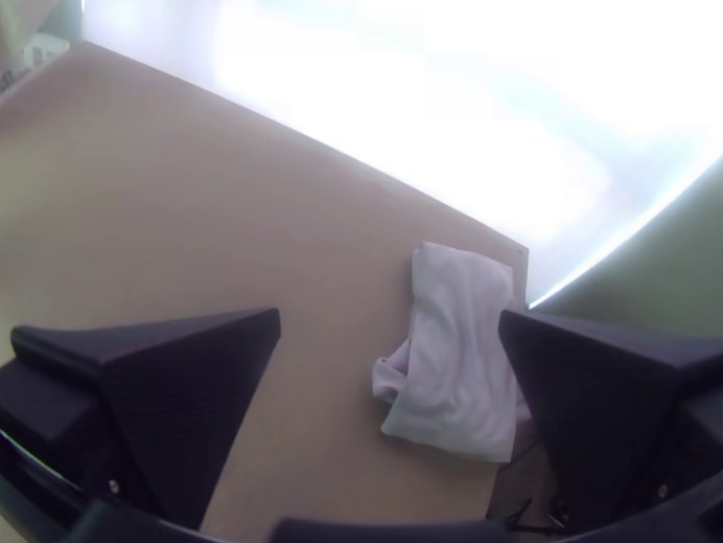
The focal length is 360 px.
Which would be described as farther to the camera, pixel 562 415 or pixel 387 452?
pixel 387 452

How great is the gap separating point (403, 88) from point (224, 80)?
501mm

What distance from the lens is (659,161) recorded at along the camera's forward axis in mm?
540

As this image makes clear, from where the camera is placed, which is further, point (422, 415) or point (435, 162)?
point (435, 162)

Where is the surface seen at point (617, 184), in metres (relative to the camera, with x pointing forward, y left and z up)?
(0.634, -0.570, 0.178)

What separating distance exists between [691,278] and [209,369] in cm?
93.4

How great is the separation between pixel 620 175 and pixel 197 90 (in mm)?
916

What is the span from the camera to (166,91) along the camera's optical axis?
0.58 m

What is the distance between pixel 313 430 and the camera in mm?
396

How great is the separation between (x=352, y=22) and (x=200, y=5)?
0.43m

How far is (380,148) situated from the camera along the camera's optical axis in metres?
0.82

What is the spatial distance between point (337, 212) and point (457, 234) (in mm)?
210

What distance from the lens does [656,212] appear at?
2.104 ft

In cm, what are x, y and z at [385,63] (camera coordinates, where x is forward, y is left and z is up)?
(64.2, -4.2, 42.1)

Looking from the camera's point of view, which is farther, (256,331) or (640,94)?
(640,94)

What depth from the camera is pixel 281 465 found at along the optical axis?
0.36 m

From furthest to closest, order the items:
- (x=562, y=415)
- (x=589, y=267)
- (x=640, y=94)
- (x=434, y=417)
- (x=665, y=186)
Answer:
(x=589, y=267) > (x=665, y=186) > (x=640, y=94) > (x=434, y=417) > (x=562, y=415)

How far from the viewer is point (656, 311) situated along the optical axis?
0.71 meters

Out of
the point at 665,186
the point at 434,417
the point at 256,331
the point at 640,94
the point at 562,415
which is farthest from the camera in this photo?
the point at 665,186

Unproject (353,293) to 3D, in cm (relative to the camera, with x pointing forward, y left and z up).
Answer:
(49.9, 1.1, -3.1)

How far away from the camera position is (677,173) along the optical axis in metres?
0.54

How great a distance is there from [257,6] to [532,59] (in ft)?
1.97

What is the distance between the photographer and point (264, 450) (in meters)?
0.37
